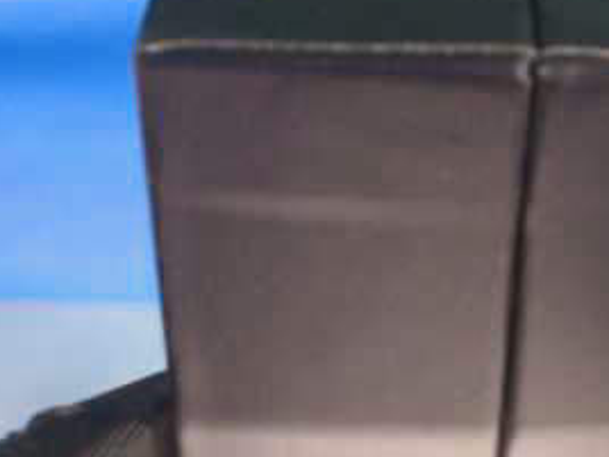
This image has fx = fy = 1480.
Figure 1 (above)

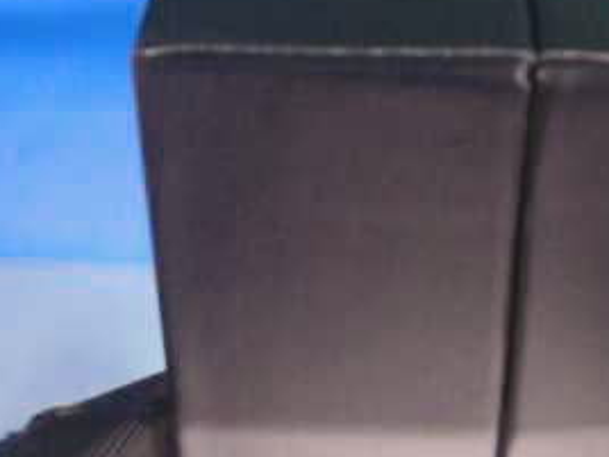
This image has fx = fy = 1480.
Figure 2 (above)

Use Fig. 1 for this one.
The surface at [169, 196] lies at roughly 11.5 cm from the camera.
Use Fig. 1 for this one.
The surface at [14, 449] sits 12.2 cm from the camera.
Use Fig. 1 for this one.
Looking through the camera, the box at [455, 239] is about 11.8 cm away.
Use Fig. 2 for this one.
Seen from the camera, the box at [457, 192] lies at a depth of 11.5 cm.
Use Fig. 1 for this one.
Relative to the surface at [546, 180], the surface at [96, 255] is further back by 25.9 cm.
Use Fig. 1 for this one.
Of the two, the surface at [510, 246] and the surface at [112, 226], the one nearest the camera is the surface at [510, 246].
